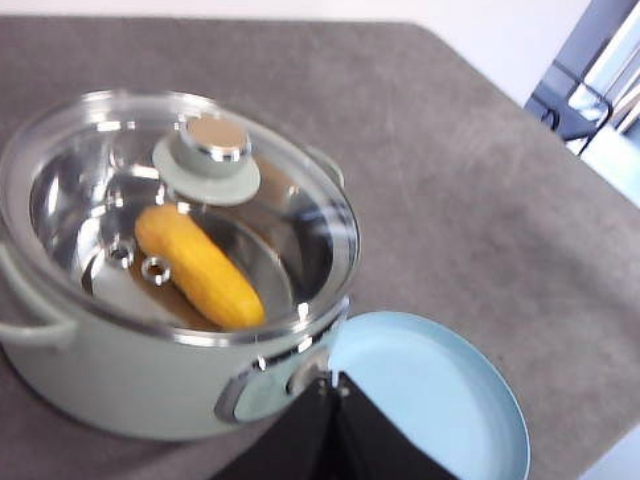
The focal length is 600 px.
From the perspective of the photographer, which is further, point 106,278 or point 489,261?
point 489,261

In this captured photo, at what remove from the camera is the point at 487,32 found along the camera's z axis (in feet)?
4.660

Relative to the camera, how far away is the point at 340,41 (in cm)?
102.5

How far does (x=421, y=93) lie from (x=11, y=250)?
0.766 metres

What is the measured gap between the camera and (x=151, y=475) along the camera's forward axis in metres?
0.406

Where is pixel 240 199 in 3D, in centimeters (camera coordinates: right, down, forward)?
(-5.1, -2.6, 38.4)

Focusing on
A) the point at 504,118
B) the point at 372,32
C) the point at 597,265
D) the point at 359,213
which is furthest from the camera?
the point at 372,32

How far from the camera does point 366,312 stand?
0.587 metres

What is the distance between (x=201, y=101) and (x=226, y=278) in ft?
0.495

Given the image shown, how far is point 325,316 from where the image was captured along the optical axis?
39.1 centimetres

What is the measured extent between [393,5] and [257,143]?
2.559ft

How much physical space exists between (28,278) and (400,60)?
0.841 m

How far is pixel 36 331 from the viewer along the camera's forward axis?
1.066ft

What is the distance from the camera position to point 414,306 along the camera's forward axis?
617 millimetres

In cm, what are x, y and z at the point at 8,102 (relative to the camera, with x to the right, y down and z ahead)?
(-31.8, -14.0, 63.2)

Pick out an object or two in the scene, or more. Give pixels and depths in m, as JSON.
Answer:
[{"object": "steamer", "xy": [136, 362], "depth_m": 0.343}, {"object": "yellow corn", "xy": [199, 265], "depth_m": 0.451}, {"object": "light-blue plate", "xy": [443, 402], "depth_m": 0.525}]

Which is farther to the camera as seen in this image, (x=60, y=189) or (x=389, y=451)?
(x=60, y=189)

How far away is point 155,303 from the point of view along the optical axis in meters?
0.464
